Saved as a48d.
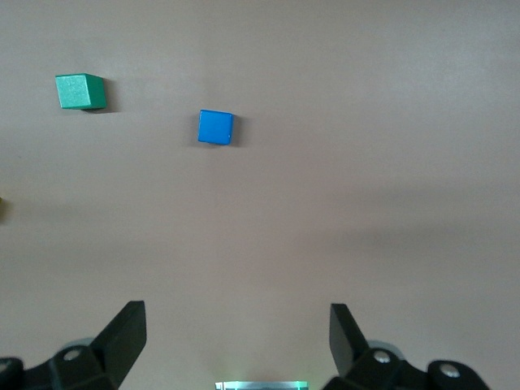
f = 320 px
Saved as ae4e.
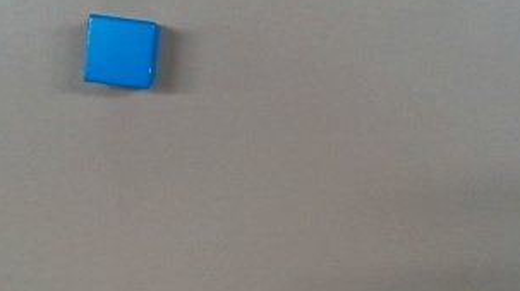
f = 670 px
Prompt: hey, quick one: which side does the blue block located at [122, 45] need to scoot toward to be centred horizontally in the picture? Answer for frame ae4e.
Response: Right

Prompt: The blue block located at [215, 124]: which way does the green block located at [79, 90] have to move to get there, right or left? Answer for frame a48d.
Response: Right

